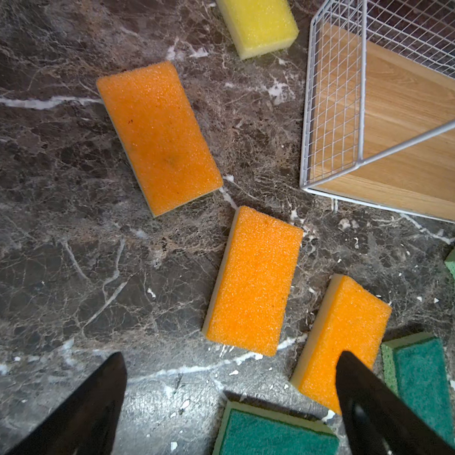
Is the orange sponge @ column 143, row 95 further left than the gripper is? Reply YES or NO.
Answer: YES
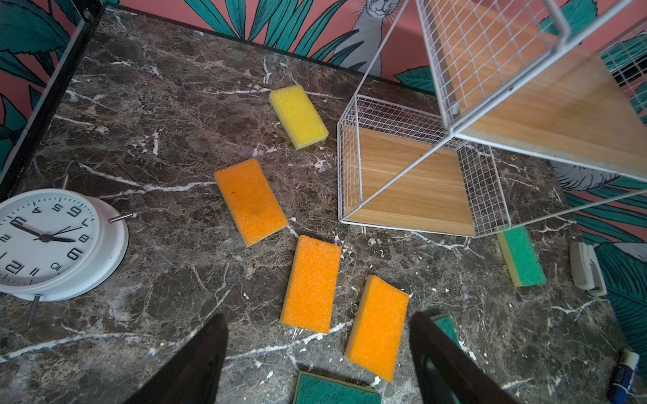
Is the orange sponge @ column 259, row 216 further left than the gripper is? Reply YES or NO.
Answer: YES
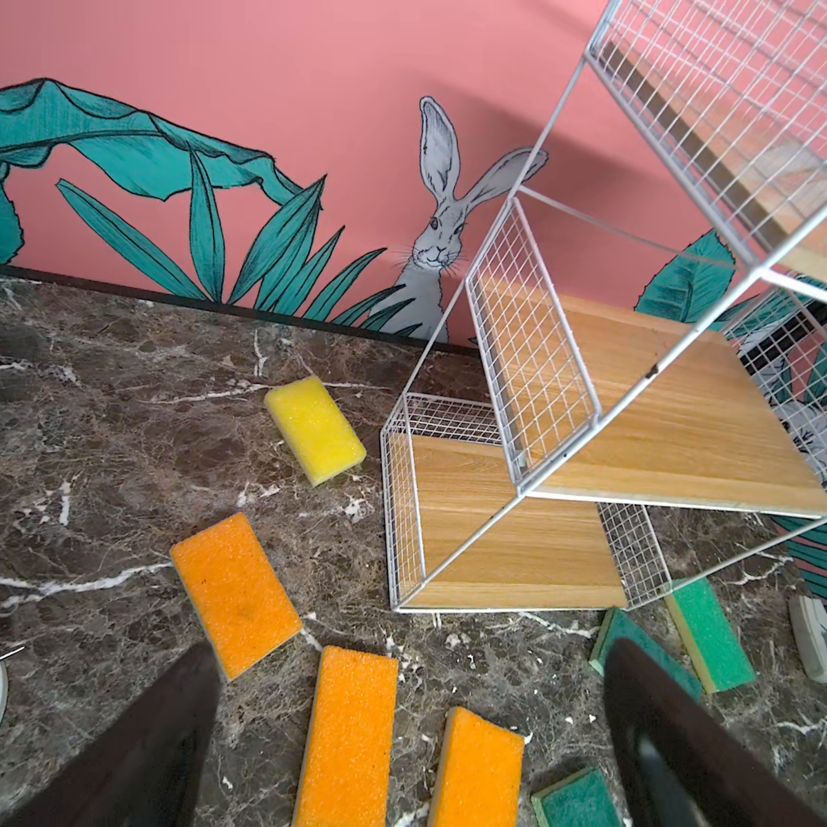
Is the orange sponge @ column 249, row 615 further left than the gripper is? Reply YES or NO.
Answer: YES
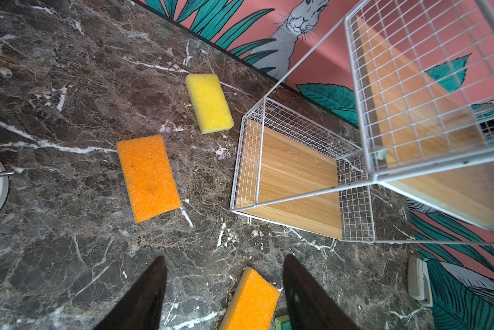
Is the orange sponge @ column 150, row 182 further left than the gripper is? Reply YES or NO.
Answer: YES
